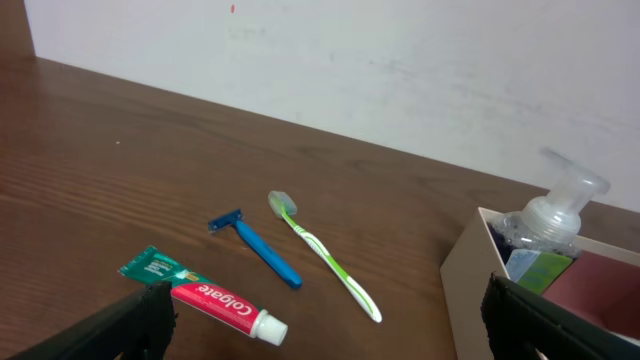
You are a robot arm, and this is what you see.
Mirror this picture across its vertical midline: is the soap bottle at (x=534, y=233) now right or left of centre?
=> Left
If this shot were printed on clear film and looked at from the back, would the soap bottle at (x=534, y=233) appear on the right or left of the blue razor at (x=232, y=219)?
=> Left
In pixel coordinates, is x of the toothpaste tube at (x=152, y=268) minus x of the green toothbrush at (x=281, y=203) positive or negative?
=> Negative
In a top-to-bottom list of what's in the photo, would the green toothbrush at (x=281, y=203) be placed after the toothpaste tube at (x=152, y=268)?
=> No
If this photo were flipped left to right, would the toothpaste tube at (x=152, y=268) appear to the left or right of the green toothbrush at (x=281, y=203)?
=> Right
